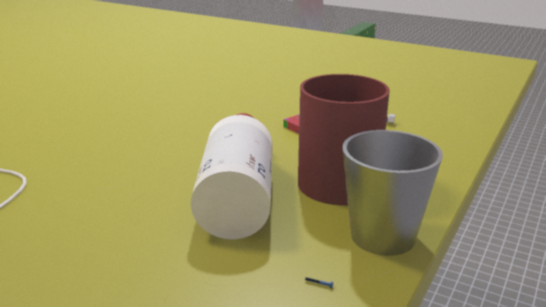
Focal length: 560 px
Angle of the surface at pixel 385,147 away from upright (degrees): 8
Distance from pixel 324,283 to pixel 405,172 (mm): 105
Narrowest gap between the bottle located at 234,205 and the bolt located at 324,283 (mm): 65
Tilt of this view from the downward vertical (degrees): 64
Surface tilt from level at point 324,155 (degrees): 90
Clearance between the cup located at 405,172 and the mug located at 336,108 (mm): 17
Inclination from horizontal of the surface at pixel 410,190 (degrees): 82
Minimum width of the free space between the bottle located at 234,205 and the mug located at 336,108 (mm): 26
